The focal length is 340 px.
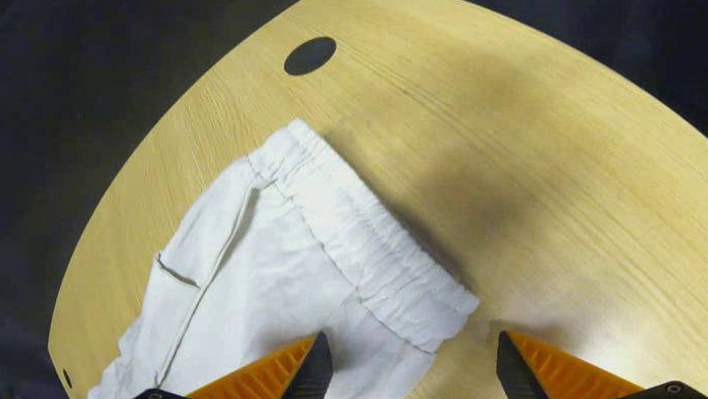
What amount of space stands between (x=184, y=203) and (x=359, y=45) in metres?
0.24

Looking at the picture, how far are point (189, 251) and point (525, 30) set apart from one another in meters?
0.35

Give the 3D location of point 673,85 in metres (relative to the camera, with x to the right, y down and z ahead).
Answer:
(0.544, -0.237, 0.328)

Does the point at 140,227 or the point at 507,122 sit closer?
the point at 507,122

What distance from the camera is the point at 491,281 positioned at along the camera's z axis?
0.523 ft

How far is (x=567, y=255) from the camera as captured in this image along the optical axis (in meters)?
0.15

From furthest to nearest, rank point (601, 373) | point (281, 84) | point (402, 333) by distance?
point (281, 84), point (402, 333), point (601, 373)

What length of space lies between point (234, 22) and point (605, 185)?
474 mm

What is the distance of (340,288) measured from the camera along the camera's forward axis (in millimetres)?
180

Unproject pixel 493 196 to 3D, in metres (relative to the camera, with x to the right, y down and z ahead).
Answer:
(0.081, -0.002, 0.177)

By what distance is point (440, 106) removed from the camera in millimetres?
218

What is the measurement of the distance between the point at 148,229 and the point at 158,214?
0.080ft

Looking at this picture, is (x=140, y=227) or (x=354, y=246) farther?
(x=140, y=227)

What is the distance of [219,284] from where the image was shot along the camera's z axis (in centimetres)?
21.5

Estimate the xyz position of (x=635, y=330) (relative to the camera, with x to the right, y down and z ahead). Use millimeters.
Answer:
(145, 81, 112)

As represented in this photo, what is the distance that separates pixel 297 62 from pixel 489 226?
10.46 inches

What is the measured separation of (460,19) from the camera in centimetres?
25.2

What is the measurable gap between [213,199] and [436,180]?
6.54 inches

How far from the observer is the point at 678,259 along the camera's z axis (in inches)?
4.42

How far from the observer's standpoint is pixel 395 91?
0.789 ft

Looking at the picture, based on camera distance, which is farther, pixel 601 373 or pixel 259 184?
pixel 259 184

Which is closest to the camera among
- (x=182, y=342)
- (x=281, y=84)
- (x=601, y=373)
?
(x=601, y=373)

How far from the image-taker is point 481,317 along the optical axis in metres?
0.15
